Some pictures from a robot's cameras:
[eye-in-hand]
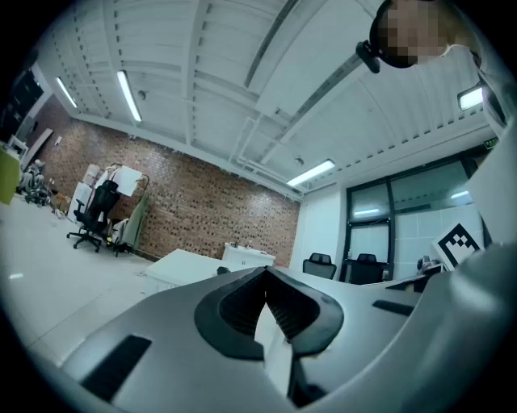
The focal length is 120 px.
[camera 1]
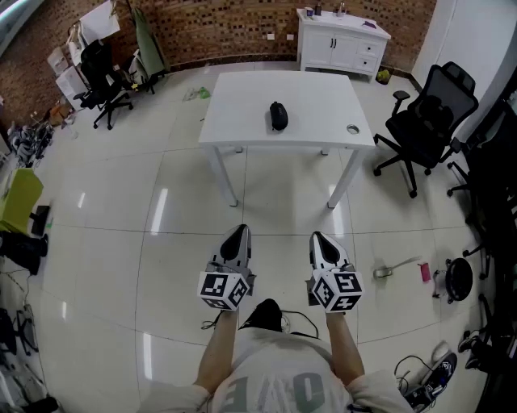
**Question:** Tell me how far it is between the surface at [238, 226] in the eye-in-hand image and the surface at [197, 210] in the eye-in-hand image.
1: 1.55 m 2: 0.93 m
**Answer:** 2

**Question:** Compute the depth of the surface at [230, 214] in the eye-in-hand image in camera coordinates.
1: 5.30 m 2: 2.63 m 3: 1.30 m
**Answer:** 2

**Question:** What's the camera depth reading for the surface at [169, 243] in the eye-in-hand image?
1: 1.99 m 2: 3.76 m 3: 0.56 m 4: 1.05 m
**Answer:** 1

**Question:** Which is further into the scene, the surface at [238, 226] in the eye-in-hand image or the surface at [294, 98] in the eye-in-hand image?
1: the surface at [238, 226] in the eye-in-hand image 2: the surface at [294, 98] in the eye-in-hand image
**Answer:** 1

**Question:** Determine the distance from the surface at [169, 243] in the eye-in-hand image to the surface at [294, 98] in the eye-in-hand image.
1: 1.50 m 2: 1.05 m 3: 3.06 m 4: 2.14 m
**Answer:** 3

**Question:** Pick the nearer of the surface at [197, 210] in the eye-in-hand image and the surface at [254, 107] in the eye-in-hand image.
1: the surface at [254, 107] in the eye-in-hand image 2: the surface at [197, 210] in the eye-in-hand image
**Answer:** 1

